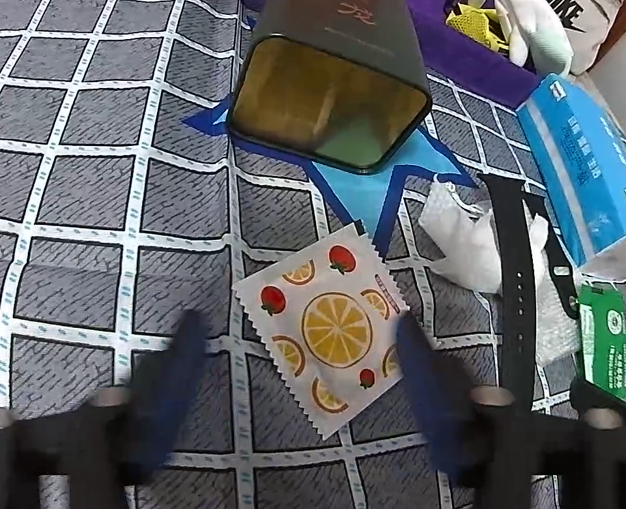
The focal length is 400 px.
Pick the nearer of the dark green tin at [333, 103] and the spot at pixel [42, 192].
spot at pixel [42, 192]
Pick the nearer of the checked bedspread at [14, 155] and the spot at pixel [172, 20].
checked bedspread at [14, 155]
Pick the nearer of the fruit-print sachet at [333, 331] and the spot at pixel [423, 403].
spot at pixel [423, 403]
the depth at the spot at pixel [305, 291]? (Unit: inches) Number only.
6.1
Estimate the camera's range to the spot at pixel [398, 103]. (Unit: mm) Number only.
158
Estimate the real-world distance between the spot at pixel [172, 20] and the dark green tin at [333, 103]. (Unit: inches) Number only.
4.4
